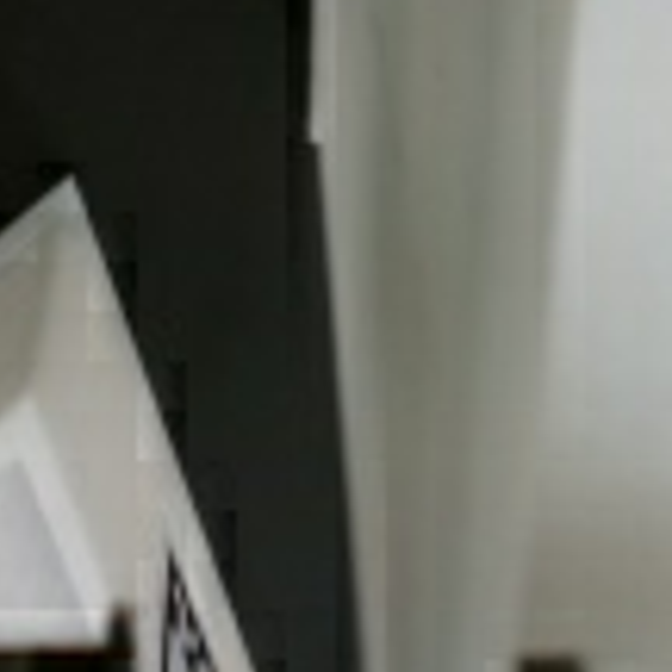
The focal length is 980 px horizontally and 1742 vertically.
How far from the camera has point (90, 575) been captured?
156mm

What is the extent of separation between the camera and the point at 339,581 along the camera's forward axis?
0.215 m

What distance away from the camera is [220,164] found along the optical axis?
18.5cm

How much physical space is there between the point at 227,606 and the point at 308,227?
0.055 meters

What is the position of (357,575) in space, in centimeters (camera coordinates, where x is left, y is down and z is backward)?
(-0.4, 2.9, -21.5)

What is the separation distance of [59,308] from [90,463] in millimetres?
16

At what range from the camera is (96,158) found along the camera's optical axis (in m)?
0.182

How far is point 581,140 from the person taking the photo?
148mm

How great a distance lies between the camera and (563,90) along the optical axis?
14.6 cm

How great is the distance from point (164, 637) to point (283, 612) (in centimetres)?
4.3

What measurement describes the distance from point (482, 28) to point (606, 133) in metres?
0.021

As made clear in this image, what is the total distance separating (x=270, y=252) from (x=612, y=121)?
6.9 cm

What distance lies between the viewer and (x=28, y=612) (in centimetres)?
21.0

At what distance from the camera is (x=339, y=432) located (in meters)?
0.204

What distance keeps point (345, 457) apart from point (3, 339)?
74mm

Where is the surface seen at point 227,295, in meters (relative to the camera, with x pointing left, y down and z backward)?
(0.021, -0.004, -0.193)

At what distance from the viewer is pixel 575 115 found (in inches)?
5.77

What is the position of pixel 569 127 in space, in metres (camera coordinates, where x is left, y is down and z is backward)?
(-0.034, -0.017, -0.147)
